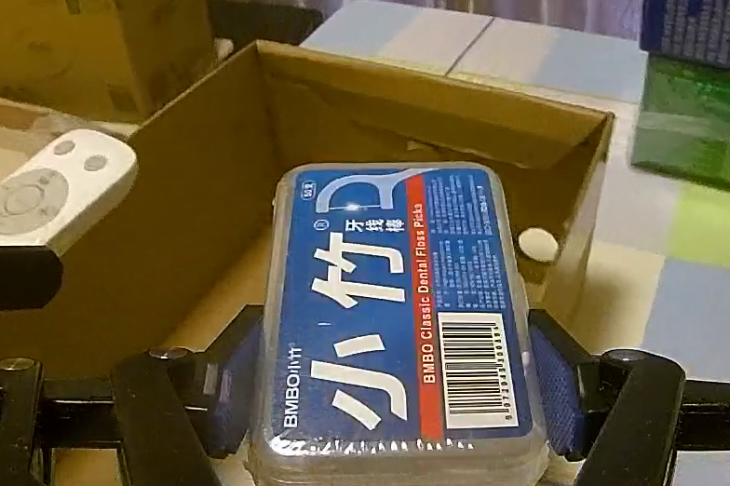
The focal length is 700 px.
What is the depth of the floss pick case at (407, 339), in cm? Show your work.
Real size ≈ 4.8 cm
Edge pixels: (263, 341), (532, 338)
Apparent size = √((532 - 263)² + (341 - 338)²) = 269 px
Distance = focal length · real size / apparent size = 700 · 4.8 / 269 = 12.5 cm
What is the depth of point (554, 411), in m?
0.106
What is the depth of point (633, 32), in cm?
146.6
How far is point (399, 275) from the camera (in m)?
0.133
